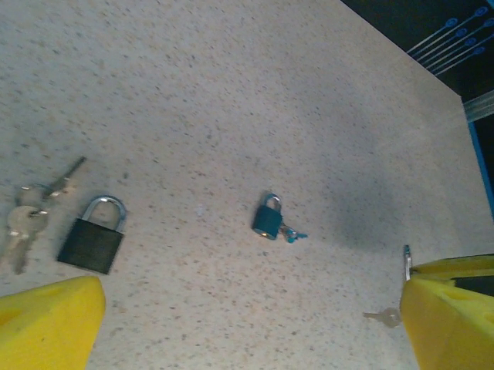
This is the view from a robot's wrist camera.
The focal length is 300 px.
1. Check the length of the larger black padlock at (91, 244).
A) 0.050 m B) 0.011 m C) 0.023 m
A
2. Range to the larger black padlock at (91, 244)?
A) 0.351 m B) 0.188 m C) 0.100 m D) 0.054 m
B
3. how far apart the key at (26, 220) and the larger black padlock at (91, 244)
A) 0.021 m B) 0.040 m C) 0.011 m
B
